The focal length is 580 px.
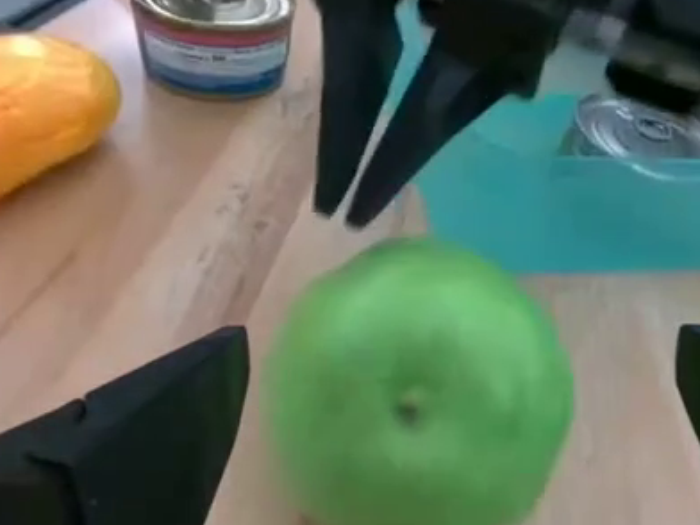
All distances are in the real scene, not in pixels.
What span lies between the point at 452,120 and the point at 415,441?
9.6 cm

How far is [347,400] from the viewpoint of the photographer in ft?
0.399

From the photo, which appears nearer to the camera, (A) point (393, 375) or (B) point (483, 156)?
(A) point (393, 375)

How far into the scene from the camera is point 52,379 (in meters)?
0.187

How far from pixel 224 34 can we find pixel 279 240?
0.381ft

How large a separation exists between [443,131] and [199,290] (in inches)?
4.27

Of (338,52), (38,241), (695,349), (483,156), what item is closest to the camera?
(695,349)

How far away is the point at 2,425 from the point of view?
17.5 centimetres

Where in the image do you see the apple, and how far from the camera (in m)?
(416, 395), 0.120 m

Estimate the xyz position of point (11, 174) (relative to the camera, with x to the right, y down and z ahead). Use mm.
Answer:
(-123, -33, 222)

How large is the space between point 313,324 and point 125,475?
0.206 ft

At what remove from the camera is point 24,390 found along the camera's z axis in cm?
18.3

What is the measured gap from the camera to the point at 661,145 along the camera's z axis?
10.92 inches

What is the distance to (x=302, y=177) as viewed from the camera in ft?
0.905

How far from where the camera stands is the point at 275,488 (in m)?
0.170

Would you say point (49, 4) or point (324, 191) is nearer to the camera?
point (324, 191)

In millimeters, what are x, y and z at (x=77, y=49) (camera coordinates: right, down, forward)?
(-111, -88, 245)

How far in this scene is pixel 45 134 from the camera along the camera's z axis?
8.89 inches
